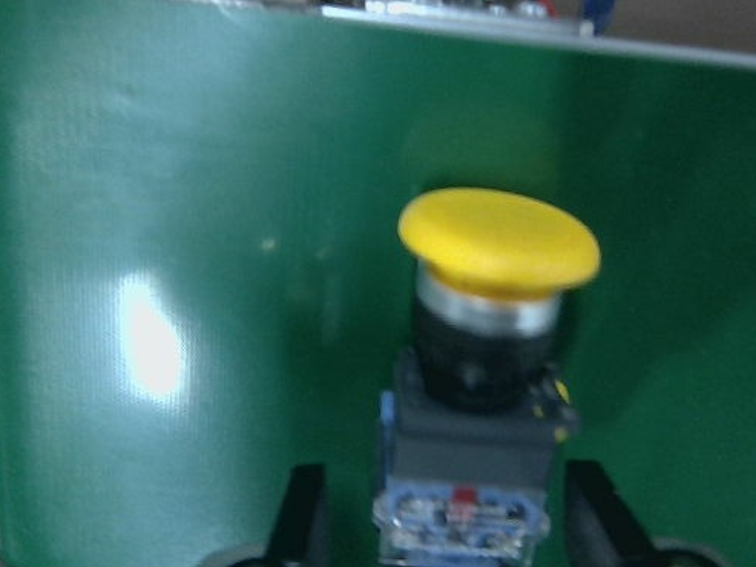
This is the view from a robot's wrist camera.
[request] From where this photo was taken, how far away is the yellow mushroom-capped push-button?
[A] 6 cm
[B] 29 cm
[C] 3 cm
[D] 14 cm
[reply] [D]
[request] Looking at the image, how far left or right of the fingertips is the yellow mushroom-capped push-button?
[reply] 1 cm right
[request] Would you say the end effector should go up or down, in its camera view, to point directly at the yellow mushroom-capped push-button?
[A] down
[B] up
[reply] [B]
